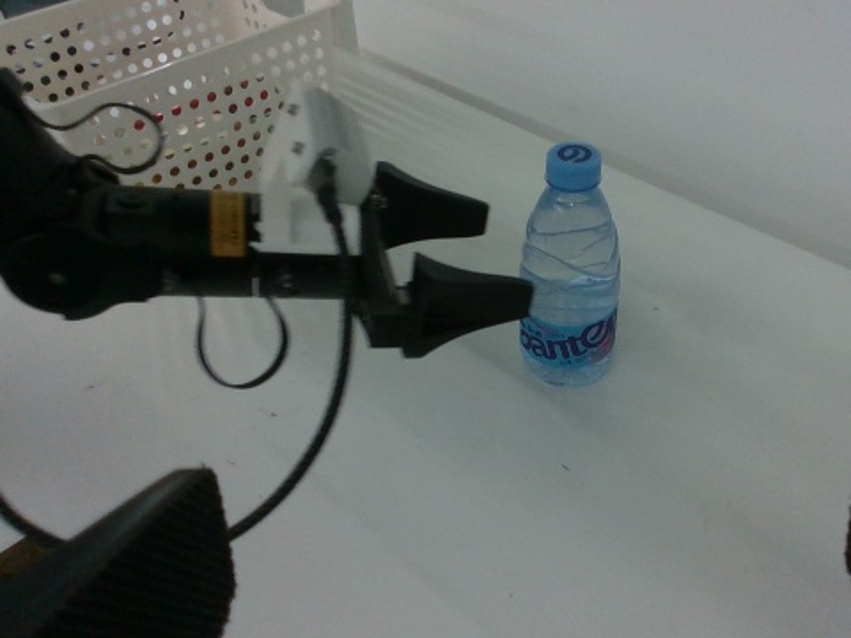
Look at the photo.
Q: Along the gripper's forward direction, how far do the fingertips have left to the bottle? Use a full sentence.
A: The along-axis distance from the fingertips to the bottle works out to 35.9 centimeters.
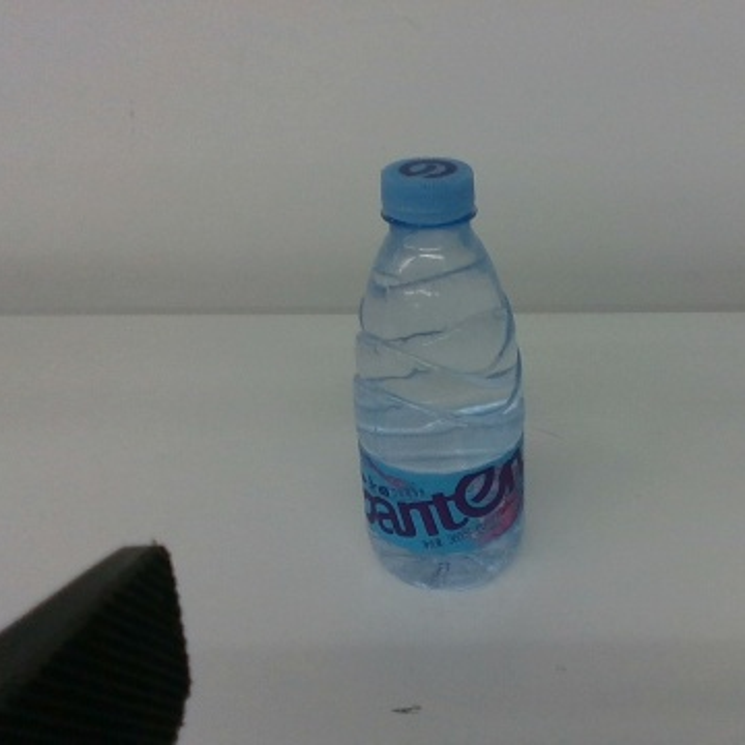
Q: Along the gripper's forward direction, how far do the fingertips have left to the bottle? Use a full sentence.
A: The along-axis distance from the fingertips to the bottle works out to 19.4 centimeters.
